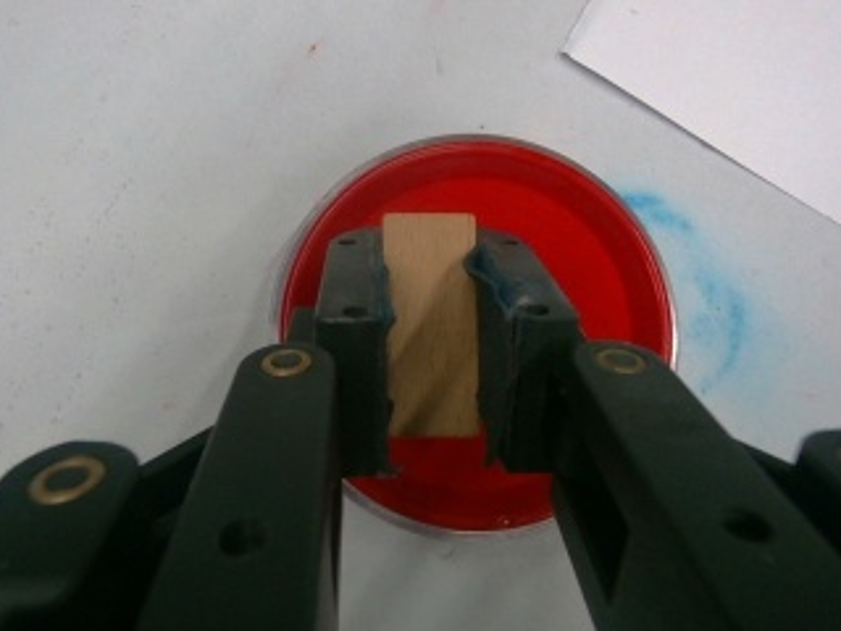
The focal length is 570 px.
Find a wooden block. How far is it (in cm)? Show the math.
Position in the image: (427, 240)
Edges: (428, 213), (434, 434)
Size in pixels = √((434 − 428)² + (434 − 213)²) = 221 px
Actual size ≈ 3.9 cm
Distance from the camera = focal length × actual size / size in pixels = 570 × 3.9 / 221 = 10.1 cm
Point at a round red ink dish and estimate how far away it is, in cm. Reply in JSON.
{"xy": [490, 177], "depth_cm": 11.5}
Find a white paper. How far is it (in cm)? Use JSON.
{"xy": [805, 85], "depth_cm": 13.0}
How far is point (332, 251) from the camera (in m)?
0.099
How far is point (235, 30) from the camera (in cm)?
13.3
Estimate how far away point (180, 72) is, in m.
0.132
